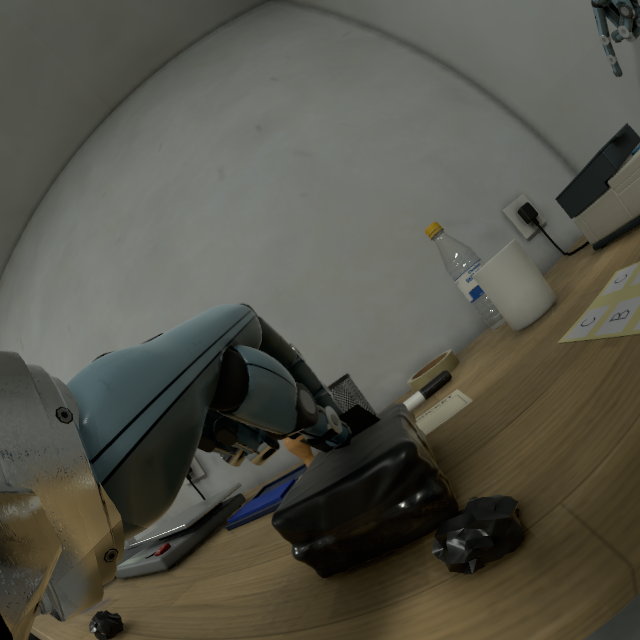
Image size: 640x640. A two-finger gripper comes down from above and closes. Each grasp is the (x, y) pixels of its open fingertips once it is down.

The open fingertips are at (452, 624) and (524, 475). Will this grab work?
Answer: Yes

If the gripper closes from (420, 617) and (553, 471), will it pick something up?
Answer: Yes

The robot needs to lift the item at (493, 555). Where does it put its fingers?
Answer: [[424, 597], [540, 485]]

